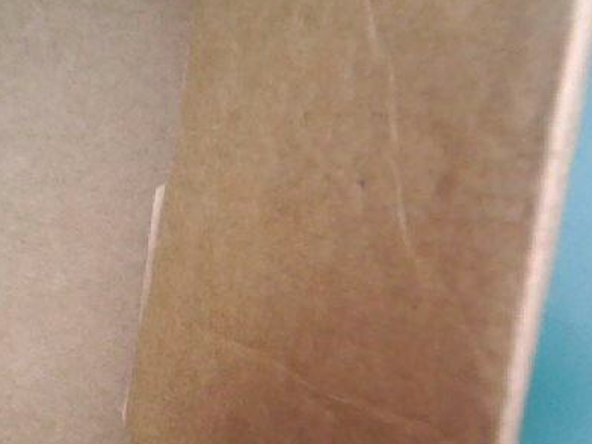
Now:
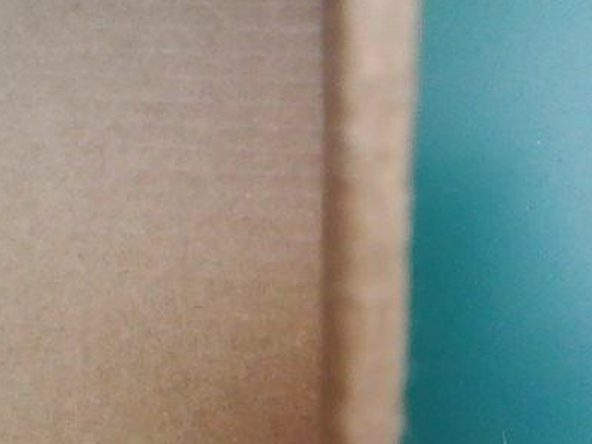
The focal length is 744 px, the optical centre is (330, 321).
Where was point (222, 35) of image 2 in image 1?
out of view
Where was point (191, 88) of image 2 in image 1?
out of view
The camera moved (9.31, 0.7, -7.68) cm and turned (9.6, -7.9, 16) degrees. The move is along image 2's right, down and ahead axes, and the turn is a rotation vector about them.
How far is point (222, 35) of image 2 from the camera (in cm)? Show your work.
Same point in image 1: out of view, so can't triangulate
Depth by eye ~ 14.7 cm
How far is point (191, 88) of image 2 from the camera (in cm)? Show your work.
Same point in image 1: out of view, so can't triangulate
Depth by eye ~ 14.9 cm
